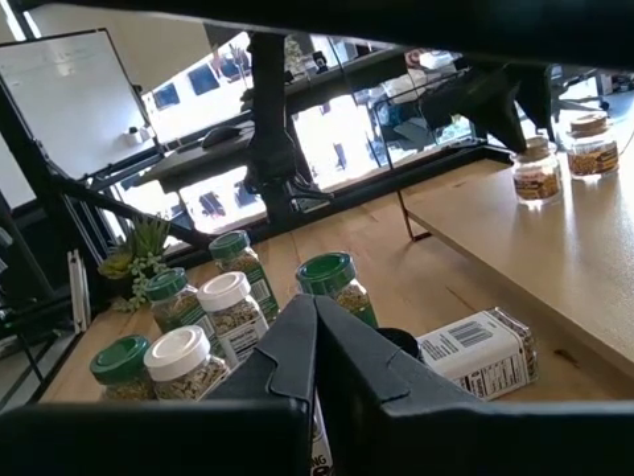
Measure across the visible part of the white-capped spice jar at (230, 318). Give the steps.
Actual size ≈ 4.1 cm
Endpoints: (214, 327), (258, 306)
Apparent size = √((258 − 214)² + (327 − 306)²) = 49 px
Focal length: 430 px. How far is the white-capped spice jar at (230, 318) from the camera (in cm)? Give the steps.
Distance from the camera = focal length × actual size / apparent size = 430 × 4.1 / 49 = 36.0 cm
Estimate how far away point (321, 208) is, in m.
0.771
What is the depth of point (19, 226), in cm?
240.0
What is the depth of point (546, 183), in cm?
42.3
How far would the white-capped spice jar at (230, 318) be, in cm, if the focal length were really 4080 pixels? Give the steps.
Distance from the camera = focal length × actual size / apparent size = 4080 × 4.1 / 49 = 341.4 cm
